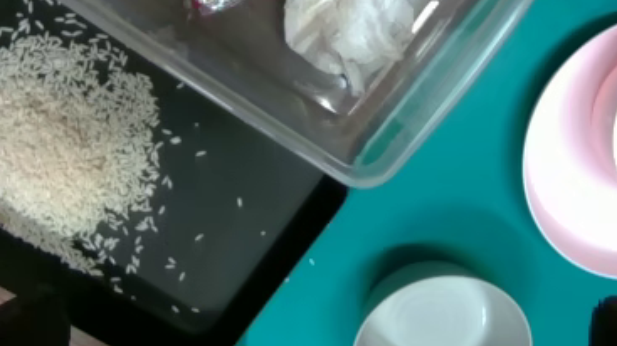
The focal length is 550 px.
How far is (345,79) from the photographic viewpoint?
32.6 centimetres

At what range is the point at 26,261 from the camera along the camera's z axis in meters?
0.38

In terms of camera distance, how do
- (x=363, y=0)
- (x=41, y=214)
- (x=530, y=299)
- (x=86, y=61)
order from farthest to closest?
(x=530, y=299) → (x=41, y=214) → (x=86, y=61) → (x=363, y=0)

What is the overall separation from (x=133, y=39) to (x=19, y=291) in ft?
0.72

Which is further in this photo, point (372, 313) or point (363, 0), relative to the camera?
point (372, 313)

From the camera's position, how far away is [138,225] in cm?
38.2

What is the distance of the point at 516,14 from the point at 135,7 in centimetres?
22.4

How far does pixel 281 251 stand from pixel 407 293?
93 millimetres

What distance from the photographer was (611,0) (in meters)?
0.34

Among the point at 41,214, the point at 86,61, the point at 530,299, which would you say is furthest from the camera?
the point at 530,299

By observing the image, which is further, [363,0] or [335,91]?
[335,91]

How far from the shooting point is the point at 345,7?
304 mm

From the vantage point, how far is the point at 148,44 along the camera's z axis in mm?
250

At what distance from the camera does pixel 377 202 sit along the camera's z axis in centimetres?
38.1

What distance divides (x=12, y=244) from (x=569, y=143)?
38.5cm

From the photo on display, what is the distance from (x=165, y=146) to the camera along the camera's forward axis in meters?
0.36

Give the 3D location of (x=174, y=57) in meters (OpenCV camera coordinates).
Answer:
(-0.063, -0.054, 0.254)

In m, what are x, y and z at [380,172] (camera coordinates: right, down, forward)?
(0.035, -0.001, 0.266)

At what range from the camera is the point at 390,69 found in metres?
0.35

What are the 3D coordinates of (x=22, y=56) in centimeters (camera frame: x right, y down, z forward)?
(-17.9, -7.3, 34.3)

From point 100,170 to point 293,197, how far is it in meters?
0.13

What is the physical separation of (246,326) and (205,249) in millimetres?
59

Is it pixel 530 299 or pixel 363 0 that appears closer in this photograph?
pixel 363 0
